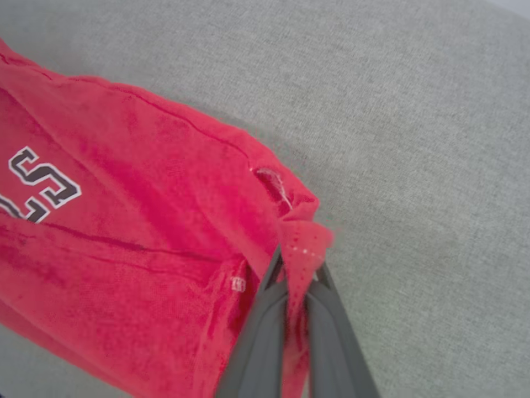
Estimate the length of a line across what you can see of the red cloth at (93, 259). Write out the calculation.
Physical size ≈ 18.0 cm
Edges: (53, 353), (163, 99)
Size in pixels = √((163 − 53)² + (353 − 99)²) = 277 px
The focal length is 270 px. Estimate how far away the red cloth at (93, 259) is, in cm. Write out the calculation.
Distance = focal length × physical size ÷ size in pixels = 270 × 18.0 ÷ 277 = 17.5 cm
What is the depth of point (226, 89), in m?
0.208
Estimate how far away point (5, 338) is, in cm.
19.8
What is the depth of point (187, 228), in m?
0.176
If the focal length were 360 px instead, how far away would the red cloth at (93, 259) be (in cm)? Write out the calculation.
Distance = focal length × physical size ÷ size in pixels = 360 × 18.0 ÷ 277 = 23.4 cm
